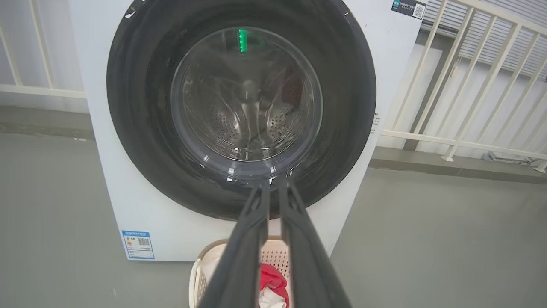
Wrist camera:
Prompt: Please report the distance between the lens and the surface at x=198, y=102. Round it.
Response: 45 cm.

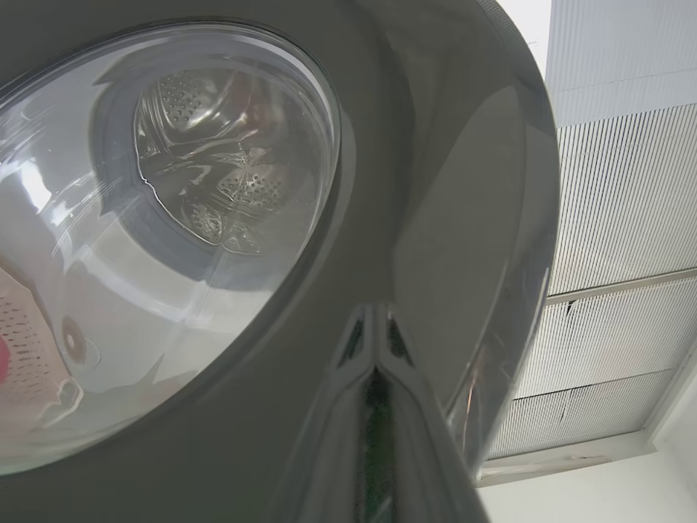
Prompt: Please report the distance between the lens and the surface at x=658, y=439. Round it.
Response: 235 cm.

